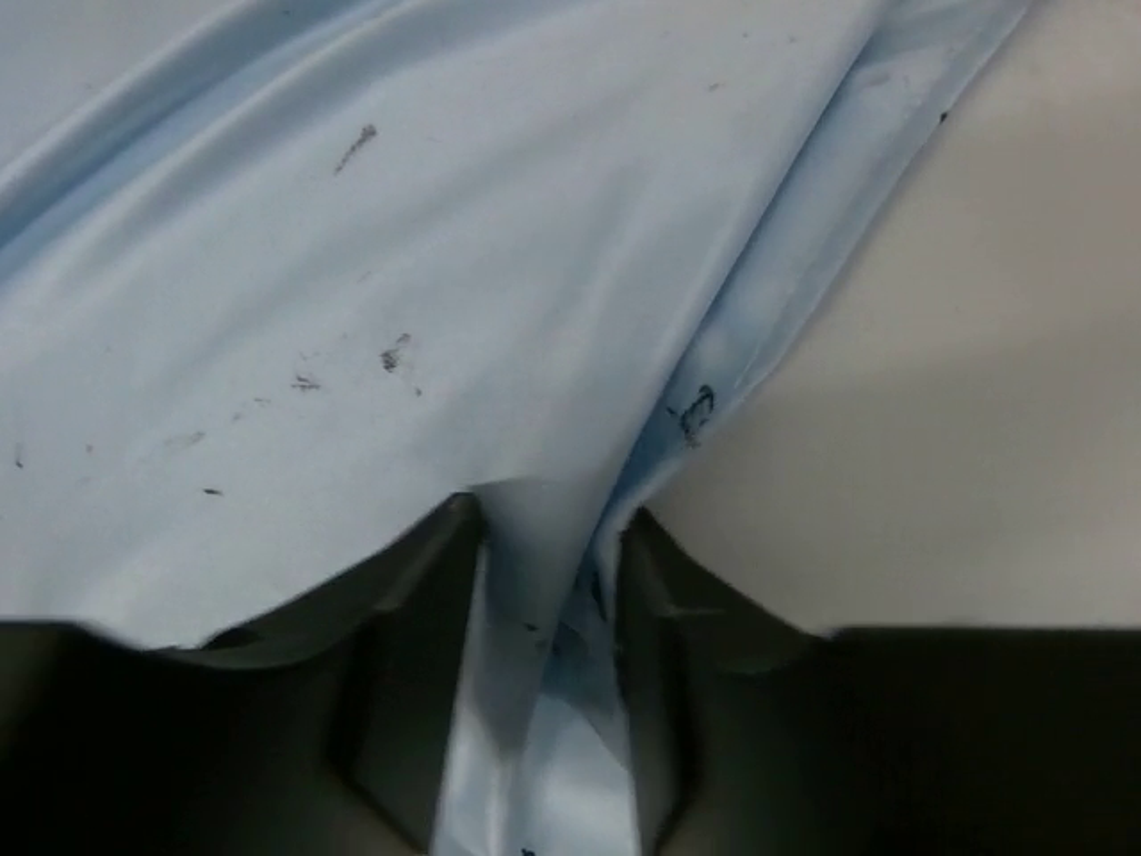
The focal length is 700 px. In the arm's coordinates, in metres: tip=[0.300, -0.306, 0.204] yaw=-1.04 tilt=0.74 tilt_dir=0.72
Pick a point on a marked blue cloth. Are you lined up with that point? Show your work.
Marked blue cloth: at (357, 304)
Spot straight below the gripper: (542, 512)
Gap right in the picture ≈ -0.051 m
Gap up in the picture ≈ 0.044 m
Picture right, in the arm's axes = (cos(yaw), sin(yaw)) = (cos(-1.04), sin(-1.04)) = (0.506, -0.862)
Picture up, in the arm's axes = (-sin(yaw), cos(yaw)) = (0.862, 0.506)
Move = gap right × picture right + gap up × picture up = -0.051 × (0.506, -0.862) + 0.044 × (0.862, 0.506) = (0.012, 0.066) m
Target = tip + move = (0.300, -0.306) + (0.012, 0.066) = (0.312, -0.240) m
Length of the move = √(0.012² + 0.066²) = 0.067 m
Lined up (within 0.02 m)? 0.067 ≥ 0.02, so no
